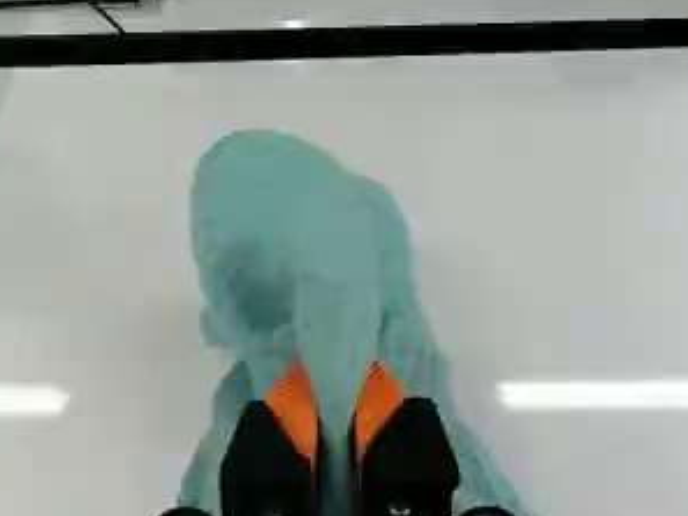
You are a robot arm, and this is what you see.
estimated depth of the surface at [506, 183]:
31.4 cm
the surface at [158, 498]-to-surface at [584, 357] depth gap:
4.0 cm
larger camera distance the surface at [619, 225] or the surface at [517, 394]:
The surface at [619, 225]
